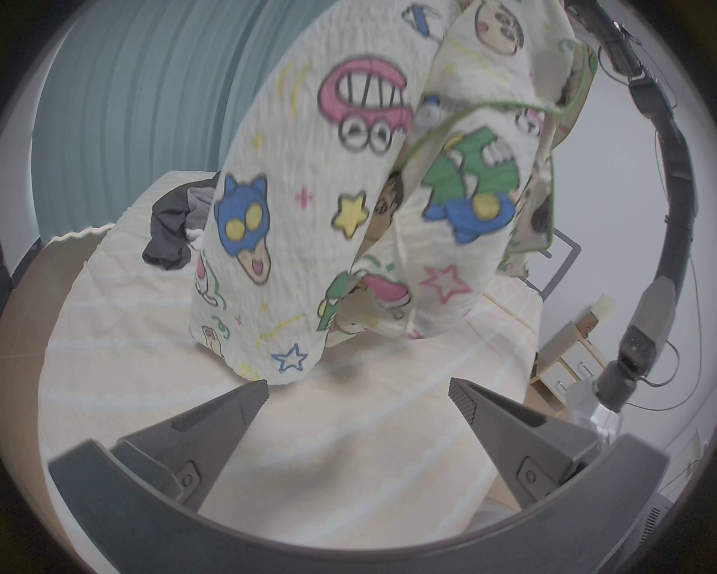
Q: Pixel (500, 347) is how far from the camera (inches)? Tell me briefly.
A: The range from the camera to pixel (500, 347) is 16 inches.
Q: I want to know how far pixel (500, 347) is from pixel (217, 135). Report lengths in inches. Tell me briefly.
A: The distance from pixel (500, 347) to pixel (217, 135) is 66 inches.
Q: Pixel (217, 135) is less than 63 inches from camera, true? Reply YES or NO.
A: YES
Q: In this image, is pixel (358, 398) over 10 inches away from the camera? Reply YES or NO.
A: NO
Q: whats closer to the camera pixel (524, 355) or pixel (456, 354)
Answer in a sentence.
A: Pixel (524, 355) and pixel (456, 354) differ in depth, and the closer of them is pixel (456, 354).
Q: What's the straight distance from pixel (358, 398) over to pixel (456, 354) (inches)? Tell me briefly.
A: The 3D distance between pixel (358, 398) and pixel (456, 354) comes to 9 inches.
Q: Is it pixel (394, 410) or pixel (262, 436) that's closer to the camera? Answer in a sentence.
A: In this photo, of pixel (394, 410) and pixel (262, 436), the one closer to the camera is pixel (262, 436).
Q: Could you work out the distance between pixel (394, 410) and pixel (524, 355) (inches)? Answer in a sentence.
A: The actual distance between pixel (394, 410) and pixel (524, 355) is close to 18 inches.
